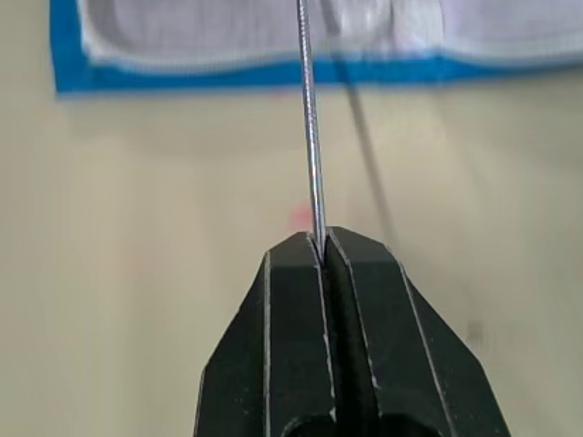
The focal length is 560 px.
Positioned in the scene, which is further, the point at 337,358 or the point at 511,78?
the point at 511,78

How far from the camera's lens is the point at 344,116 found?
153mm

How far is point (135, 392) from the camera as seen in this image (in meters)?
0.133

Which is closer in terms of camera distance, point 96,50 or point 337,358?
point 337,358

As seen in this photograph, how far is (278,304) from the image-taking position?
71mm

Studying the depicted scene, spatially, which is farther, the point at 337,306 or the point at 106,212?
the point at 106,212

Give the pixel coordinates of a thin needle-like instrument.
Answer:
(307, 85)

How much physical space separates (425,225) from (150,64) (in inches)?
3.34

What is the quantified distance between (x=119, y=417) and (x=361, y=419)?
8.9cm

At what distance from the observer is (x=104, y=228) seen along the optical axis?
139 mm

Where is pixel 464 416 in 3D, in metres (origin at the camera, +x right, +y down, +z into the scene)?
(0.018, 0.021, 0.060)

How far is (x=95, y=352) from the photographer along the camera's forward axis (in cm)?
13.4

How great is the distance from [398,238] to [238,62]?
6.3 centimetres

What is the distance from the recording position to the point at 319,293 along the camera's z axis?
0.241 feet

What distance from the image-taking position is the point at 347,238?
3.50 inches

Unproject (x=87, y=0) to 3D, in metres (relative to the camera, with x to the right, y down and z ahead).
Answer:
(-0.055, -0.059, 0.146)

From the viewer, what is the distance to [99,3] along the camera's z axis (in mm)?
145
